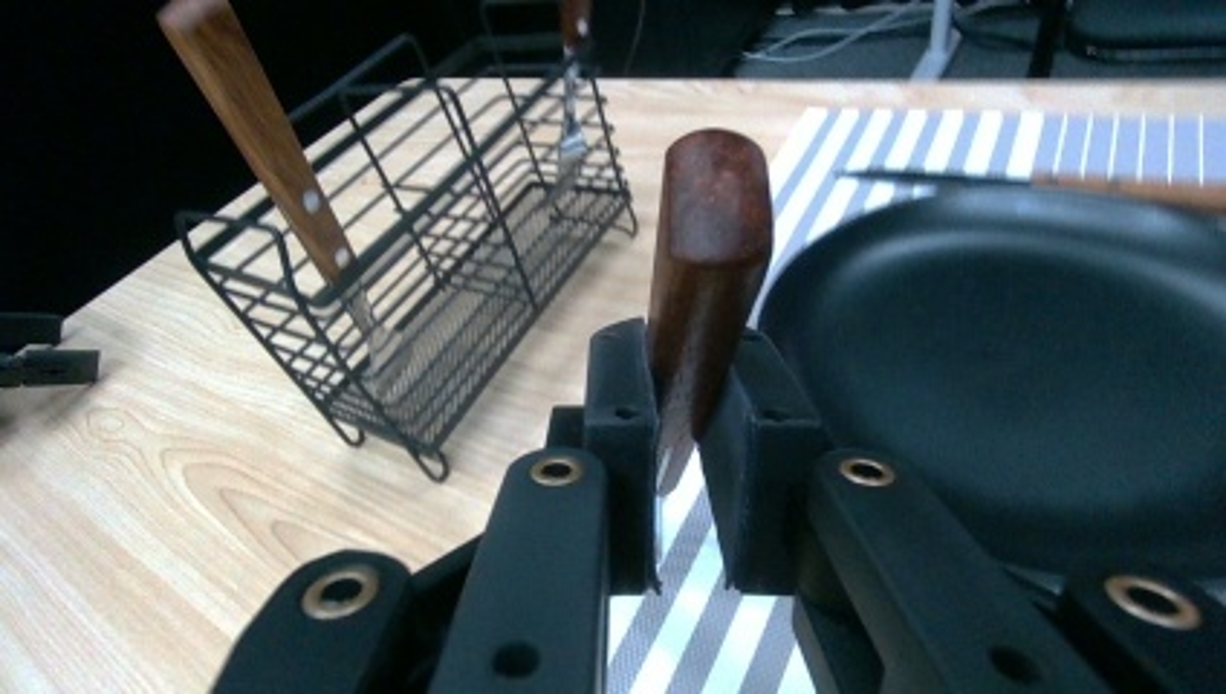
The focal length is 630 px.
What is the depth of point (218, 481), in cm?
34.4
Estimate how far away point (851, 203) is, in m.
0.380
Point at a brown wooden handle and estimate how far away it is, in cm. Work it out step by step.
Pixel: (250, 122)
Edge pixels: (240, 149), (287, 120)
Size in the image = sqrt((287 - 240)^2 + (149 - 120)^2) = 55 px
Physical size: about 1.5 cm
Distance from the camera = focal length * physical size / size in the image = 630 * 1.5 / 55 = 17.2 cm
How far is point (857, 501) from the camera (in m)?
0.065
